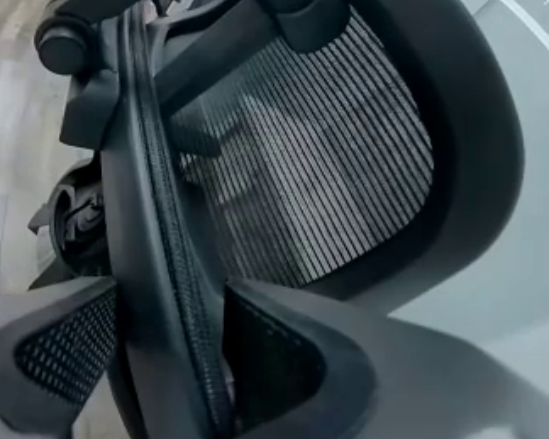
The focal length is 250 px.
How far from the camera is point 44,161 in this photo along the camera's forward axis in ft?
2.62

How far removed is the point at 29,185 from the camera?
72.5cm

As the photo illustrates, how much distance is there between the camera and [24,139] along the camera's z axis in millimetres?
735

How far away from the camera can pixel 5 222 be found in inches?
24.74

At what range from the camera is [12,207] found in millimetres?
659

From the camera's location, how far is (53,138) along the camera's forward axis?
85.6cm

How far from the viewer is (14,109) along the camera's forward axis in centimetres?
70.7
